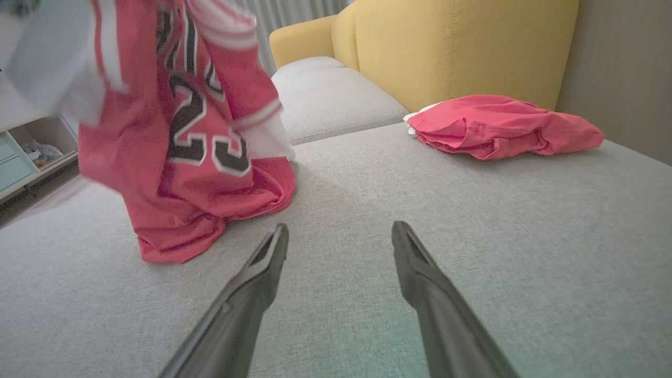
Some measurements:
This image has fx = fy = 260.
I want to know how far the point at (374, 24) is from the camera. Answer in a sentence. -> Looking through the camera, the point at (374, 24) is about 100.5 cm away.
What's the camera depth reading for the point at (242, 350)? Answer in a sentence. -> The range from the camera to the point at (242, 350) is 6.4 cm.
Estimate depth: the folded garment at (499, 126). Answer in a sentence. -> Measured from the camera, the folded garment at (499, 126) is 26.1 cm away.
